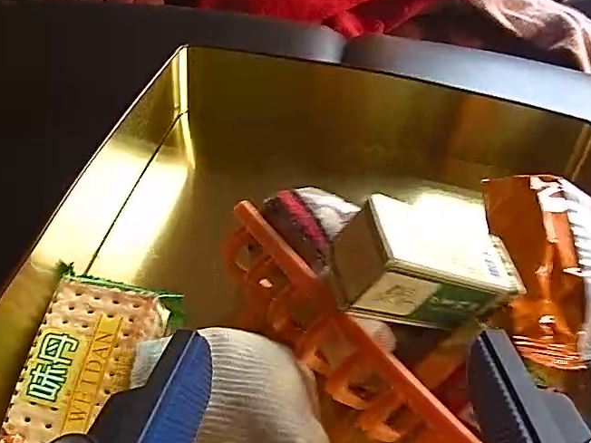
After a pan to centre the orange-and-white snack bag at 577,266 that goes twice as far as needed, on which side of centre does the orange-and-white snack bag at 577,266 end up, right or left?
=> left
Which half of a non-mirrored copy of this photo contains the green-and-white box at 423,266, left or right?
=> right
